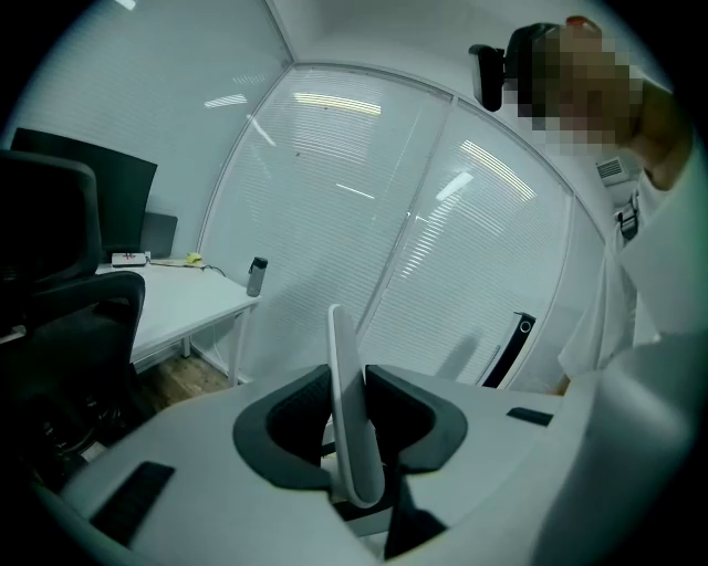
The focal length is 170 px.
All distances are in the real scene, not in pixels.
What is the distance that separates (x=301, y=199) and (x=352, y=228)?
312 millimetres

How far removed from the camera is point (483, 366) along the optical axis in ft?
2.803

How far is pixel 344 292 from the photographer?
0.852 metres

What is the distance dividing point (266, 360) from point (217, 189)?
1.148 meters

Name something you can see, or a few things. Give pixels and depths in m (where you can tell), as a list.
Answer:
- bottle [256,276]: 0.782 m
- white table [166,293]
- monitor [127,197]

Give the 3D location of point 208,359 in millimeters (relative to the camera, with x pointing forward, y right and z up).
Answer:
(987, -1109, -597)

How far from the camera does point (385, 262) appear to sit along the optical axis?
0.819 m

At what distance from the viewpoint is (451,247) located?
2.568ft

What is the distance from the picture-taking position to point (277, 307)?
0.886 meters

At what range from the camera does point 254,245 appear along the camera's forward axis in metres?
0.849

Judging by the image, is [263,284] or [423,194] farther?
[263,284]

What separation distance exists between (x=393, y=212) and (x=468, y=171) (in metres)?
0.519

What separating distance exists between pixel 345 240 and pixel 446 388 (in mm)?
800

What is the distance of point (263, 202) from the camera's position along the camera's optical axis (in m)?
0.814

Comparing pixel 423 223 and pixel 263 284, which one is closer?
pixel 423 223

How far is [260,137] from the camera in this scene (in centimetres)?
75.9

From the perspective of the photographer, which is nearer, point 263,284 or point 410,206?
point 410,206

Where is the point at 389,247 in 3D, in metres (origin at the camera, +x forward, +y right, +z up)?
(0.808, 0.186, 0.177)
